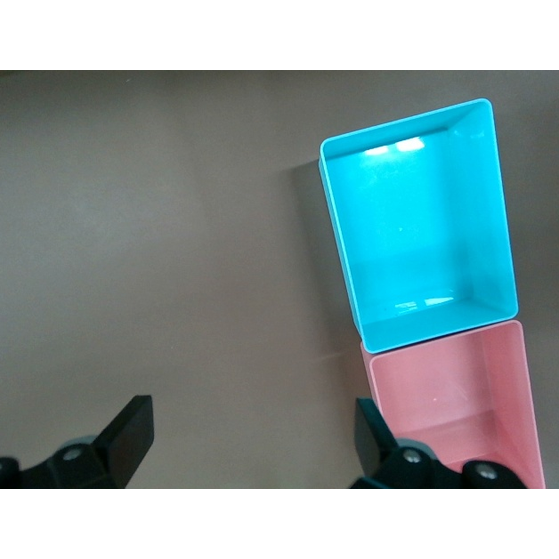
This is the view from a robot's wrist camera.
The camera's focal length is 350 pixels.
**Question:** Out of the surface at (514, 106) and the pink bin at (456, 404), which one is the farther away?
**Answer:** The pink bin at (456, 404)

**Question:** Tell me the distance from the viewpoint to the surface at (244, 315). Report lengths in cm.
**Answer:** 61.0 centimeters

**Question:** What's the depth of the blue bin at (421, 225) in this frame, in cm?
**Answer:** 58.9 centimeters

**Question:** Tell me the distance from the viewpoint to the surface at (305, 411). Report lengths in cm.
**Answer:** 64.5 centimeters

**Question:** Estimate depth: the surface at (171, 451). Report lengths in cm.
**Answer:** 65.2 centimeters

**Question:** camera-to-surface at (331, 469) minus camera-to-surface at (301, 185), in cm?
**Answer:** 9.3 centimeters

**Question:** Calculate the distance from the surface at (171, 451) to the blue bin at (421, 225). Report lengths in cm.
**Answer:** 62.0 centimeters

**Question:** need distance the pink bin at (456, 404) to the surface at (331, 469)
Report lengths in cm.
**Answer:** 27.1 centimeters

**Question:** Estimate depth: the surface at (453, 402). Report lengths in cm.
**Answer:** 64.7 centimeters

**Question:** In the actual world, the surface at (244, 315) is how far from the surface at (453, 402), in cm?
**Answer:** 42.9 centimeters

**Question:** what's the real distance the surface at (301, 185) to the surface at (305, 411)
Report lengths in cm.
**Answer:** 41.1 centimeters

